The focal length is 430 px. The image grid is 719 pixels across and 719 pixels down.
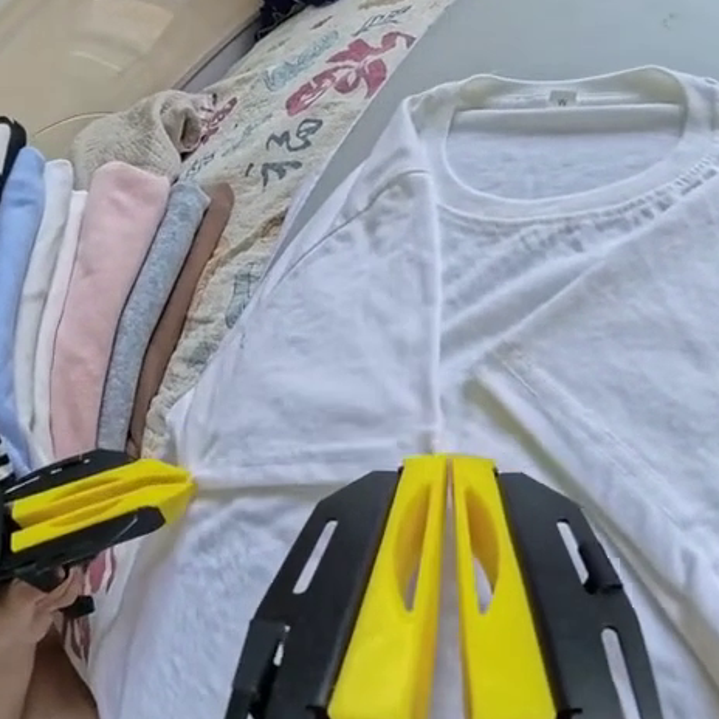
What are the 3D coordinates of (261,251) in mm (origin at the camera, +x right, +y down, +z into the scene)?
(-123, -136, 549)

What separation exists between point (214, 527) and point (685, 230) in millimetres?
393

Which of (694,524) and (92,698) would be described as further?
(92,698)

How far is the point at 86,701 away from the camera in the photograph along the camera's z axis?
40.7cm

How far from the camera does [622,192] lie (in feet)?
0.850

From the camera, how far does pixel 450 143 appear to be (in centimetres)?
38.6

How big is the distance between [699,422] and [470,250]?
0.641 feet

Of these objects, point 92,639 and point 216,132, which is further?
point 216,132

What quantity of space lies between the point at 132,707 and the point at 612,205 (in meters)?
0.604

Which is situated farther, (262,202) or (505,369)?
(262,202)

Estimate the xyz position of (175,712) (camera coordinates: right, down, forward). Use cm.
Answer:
(-17.7, 28.3, 28.1)

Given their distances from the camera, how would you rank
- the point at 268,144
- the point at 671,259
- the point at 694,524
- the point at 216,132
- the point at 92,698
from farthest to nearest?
the point at 216,132 > the point at 268,144 > the point at 92,698 > the point at 671,259 > the point at 694,524

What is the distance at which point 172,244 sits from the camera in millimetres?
583

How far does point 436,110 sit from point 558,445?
1.152ft

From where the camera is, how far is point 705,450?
164mm

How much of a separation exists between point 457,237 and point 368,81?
1.463 feet

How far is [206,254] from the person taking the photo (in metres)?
0.620

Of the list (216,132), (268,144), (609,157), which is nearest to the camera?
(609,157)

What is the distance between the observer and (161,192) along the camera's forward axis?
579mm

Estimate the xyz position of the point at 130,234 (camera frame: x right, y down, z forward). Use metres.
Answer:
(-0.296, -0.171, 0.539)

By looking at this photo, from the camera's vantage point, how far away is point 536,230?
28.5 centimetres

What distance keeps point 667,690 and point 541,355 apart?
19.0 cm

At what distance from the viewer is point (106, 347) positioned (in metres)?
0.500
